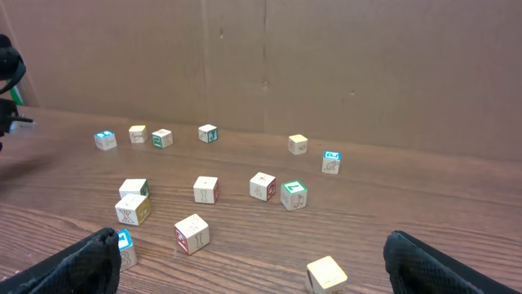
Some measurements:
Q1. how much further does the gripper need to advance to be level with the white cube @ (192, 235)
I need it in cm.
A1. roughly 16.4 cm

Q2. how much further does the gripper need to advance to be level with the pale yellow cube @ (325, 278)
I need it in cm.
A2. roughly 10.5 cm

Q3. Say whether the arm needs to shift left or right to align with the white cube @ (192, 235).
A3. left

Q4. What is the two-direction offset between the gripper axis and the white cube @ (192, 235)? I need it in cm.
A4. left 7.8 cm, then down 15.1 cm

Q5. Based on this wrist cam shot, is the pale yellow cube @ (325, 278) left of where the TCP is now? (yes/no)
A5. no

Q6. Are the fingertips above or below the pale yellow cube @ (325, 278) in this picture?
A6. above

